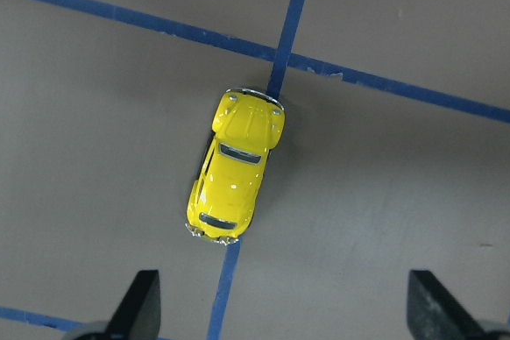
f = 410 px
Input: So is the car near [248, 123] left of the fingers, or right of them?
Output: Horizontally, the car near [248, 123] is offset from the gripper to the left.
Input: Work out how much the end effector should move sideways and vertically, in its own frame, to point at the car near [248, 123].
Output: To center the car near [248, 123] on the tool axis, the gripper moves 0.014 m left and 0.054 m up.
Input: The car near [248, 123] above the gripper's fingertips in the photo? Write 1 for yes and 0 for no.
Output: 1.
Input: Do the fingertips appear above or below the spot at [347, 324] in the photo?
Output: The fingertips appear above the spot at [347, 324] in the photo.
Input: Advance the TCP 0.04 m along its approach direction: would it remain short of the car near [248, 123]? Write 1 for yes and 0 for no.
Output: 1
